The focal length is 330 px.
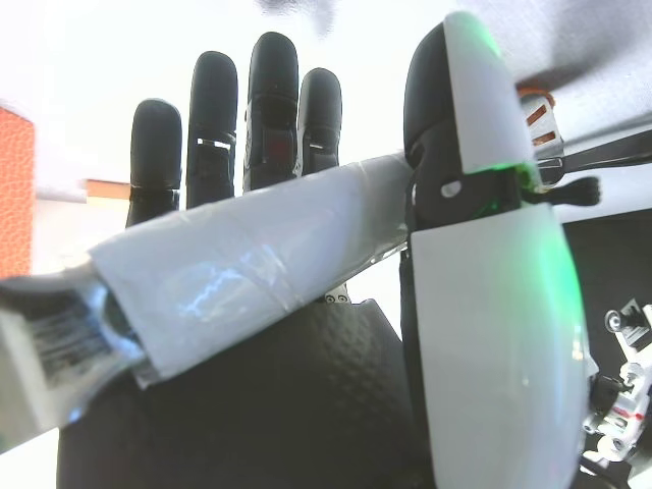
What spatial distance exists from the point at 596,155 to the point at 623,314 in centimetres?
24.0

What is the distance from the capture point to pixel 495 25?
0.413 ft

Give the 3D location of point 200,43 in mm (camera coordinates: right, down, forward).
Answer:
(-51, -84, 125)

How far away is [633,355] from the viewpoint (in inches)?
13.08

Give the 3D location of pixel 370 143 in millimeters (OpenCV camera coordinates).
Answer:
(27, -74, 215)

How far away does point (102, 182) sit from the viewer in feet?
0.80

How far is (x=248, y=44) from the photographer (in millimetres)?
127

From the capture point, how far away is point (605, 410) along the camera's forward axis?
27.8cm

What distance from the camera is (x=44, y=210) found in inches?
10.64

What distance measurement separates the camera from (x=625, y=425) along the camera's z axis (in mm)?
260

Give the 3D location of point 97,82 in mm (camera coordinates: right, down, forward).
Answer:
(-105, -78, 141)

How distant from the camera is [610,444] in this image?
0.849ft

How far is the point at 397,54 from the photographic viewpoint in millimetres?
138

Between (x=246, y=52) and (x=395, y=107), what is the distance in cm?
8.4
